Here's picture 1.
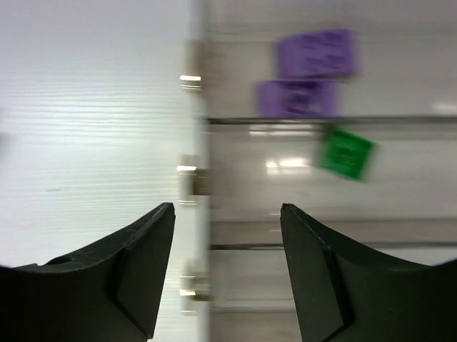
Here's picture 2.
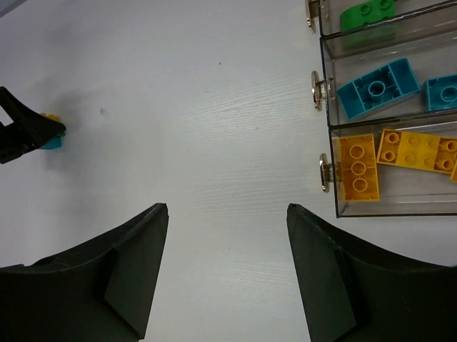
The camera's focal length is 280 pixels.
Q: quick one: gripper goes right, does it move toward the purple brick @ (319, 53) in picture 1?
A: yep
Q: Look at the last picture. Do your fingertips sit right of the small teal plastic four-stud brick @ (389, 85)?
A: nope
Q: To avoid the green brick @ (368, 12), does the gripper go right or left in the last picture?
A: left
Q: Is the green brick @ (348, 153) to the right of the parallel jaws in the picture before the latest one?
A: yep
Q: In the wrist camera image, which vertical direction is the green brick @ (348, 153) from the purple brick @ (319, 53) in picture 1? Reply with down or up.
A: down
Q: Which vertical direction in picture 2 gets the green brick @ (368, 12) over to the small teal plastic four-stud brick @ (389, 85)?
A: down
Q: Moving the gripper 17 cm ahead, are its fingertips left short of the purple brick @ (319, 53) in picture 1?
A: nope
